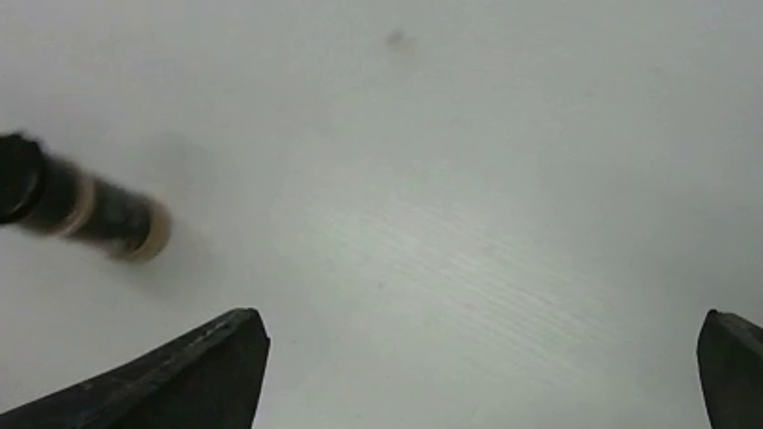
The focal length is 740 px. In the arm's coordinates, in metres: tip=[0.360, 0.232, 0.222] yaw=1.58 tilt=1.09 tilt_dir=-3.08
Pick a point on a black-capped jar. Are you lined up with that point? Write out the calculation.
Black-capped jar: at (21, 185)
Going straight down, the gripper lands at: (533, 365)
Gap right in the image ≈ -0.203 m
Gap up in the image ≈ 0.070 m
Image right, in the arm's axes = (cos(yaw), sin(yaw)) = (cos(1.58), sin(1.58)) = (-0.009, 1.000)
Image up, in the arm's axes = (-sin(yaw), cos(yaw)) = (-1.000, -0.009)
Move = gap right × image right + gap up × image up = -0.203 × (-0.009, 1.000) + 0.070 × (-1.000, -0.009) = (-0.068, -0.204) m
New position = tip + move = (0.360, 0.232) + (-0.068, -0.204) = (0.292, 0.028) m
Distance to move = √((-0.068)² + (-0.204)²) = 0.215 m
Lined up (within 0.02 m)? 0.215 ≥ 0.02, so no
